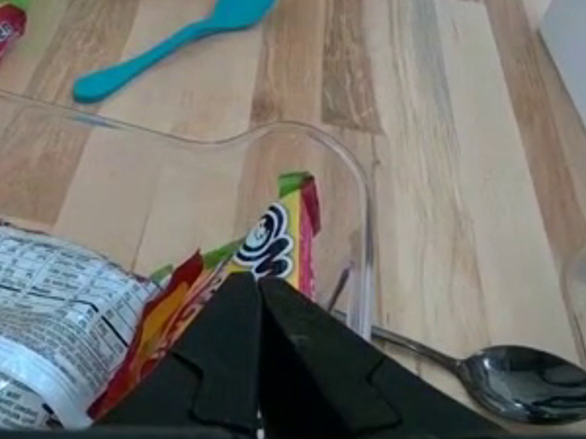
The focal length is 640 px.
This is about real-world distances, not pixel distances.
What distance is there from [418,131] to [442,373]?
0.545 ft

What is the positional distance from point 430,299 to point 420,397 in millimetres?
272

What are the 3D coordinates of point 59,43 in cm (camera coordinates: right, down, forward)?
(-14.9, -11.3, 38.5)

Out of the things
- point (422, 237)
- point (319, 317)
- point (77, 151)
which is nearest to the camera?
point (319, 317)

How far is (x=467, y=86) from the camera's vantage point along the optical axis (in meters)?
0.46

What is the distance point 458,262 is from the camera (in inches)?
13.94

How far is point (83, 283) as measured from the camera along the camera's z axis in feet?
0.67

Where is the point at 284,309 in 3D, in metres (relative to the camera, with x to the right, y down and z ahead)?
(-0.002, 0.012, 0.089)

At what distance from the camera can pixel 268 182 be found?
355 millimetres

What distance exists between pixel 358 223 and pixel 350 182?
1.20 inches

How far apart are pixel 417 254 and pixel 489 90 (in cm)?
17.0

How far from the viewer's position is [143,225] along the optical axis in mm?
315

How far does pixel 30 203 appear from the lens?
0.31m

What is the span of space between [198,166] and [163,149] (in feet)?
0.07

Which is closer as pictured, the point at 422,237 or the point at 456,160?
the point at 422,237

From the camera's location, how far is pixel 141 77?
38.4cm

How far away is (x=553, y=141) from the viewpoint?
17.33 inches

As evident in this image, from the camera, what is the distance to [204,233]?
323 millimetres

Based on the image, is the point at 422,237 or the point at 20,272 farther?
the point at 422,237

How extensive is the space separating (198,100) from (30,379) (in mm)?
239

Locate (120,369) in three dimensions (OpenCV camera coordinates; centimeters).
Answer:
(-5.5, 4.8, 19.7)

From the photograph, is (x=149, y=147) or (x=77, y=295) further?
(x=149, y=147)

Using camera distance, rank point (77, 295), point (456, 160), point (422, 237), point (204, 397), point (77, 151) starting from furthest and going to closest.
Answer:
point (456, 160) > point (422, 237) > point (77, 151) > point (77, 295) > point (204, 397)
